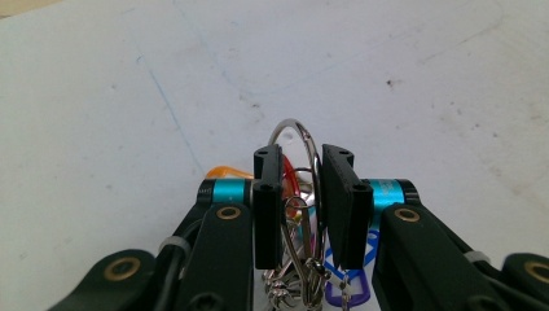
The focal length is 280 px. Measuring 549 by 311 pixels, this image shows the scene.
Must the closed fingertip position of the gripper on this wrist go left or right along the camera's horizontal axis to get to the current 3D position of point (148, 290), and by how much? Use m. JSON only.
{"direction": "left", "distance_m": 0.034}

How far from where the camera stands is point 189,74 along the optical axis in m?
0.239

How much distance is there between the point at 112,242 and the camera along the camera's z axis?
7.00 inches

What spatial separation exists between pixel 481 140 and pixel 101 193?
280 millimetres

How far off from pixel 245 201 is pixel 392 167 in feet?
0.492

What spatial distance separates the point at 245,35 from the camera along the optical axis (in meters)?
0.260

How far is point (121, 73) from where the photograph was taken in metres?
0.240

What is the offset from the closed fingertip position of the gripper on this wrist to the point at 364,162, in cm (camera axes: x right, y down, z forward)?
(5.5, -0.2, 9.0)

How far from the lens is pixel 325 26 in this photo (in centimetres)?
26.7

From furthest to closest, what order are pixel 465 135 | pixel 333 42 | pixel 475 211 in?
pixel 333 42 → pixel 465 135 → pixel 475 211

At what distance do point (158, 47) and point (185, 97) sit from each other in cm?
6.6

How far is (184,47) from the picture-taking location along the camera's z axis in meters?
0.254

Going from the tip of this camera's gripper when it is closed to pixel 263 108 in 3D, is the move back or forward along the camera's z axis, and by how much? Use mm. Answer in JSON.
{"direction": "forward", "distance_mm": 111}

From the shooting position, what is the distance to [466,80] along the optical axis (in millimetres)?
238

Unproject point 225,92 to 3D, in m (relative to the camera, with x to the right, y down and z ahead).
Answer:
(-0.040, -0.052, 0.231)

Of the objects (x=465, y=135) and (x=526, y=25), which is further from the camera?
(x=526, y=25)

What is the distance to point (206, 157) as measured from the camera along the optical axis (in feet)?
0.672

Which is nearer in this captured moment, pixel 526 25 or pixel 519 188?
pixel 519 188

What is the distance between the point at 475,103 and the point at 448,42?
0.229ft

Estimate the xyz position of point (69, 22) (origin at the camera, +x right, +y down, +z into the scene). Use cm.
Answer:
(-19.7, -12.7, 26.7)

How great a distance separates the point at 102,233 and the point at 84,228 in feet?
0.044

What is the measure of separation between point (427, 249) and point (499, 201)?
0.180 m

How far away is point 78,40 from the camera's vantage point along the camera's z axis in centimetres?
25.7

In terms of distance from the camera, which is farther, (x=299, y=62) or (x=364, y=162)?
(x=299, y=62)

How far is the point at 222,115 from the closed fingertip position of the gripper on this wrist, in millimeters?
125

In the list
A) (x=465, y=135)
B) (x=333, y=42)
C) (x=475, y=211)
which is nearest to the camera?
(x=475, y=211)

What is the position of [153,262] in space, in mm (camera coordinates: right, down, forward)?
(-25, 22, 58)
